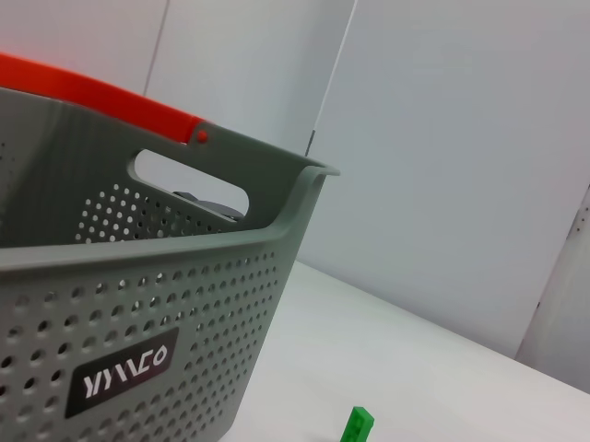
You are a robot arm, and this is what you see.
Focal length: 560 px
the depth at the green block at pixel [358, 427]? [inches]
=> I'd estimate 16.2 in.
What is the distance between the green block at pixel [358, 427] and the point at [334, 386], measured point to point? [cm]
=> Best guess: 8.9 cm.
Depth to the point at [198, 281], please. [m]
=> Depth: 0.246 m.
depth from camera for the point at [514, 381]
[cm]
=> Roughly 66.6 cm.
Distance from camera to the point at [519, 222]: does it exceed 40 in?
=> No.
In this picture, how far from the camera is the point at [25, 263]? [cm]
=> I'd say 15.6 cm.
